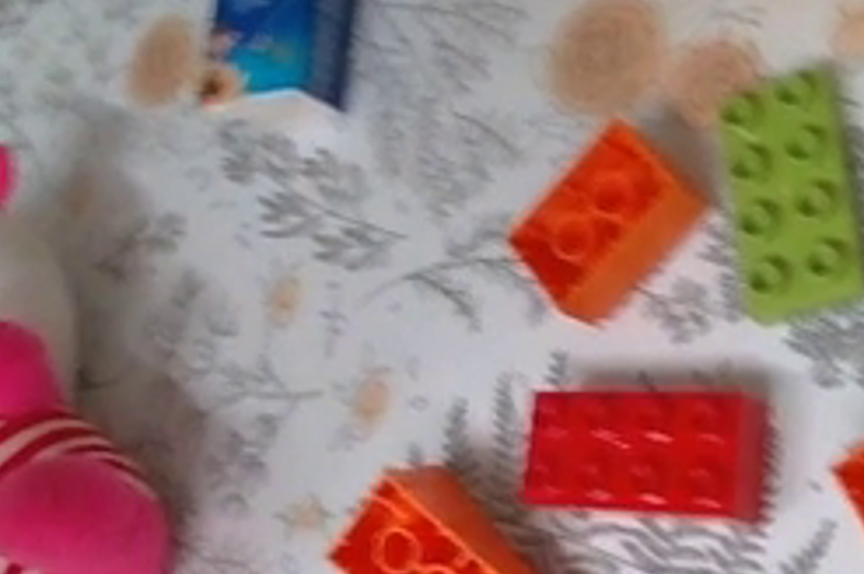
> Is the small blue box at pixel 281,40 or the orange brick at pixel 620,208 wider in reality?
The small blue box
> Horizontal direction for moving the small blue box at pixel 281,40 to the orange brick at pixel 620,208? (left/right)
Right
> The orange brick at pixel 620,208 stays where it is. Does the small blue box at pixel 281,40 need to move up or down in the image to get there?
Down
